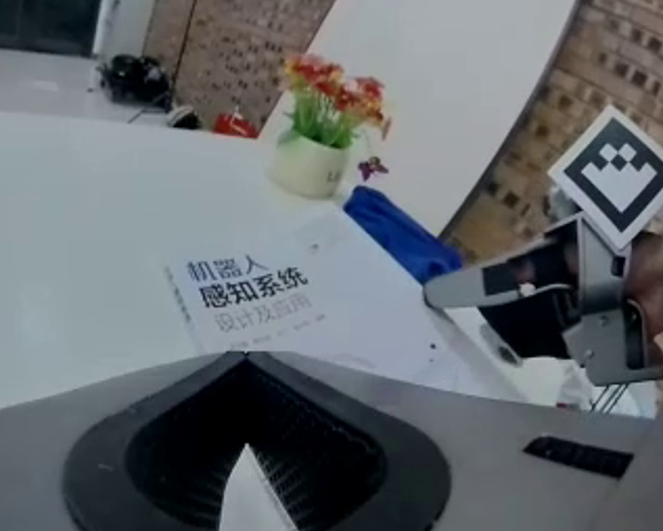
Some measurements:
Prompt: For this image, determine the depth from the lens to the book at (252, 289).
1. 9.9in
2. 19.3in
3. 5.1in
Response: 1.

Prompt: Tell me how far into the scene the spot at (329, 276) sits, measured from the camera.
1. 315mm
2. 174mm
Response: 1.

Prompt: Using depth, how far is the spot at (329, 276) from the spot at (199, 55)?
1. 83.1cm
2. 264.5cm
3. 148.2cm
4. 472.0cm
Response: 2.

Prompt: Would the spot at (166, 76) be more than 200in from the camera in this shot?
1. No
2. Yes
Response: 1.

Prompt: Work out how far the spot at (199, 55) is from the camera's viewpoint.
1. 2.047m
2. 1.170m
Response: 1.

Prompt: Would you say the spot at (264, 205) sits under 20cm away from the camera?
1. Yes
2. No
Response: 2.

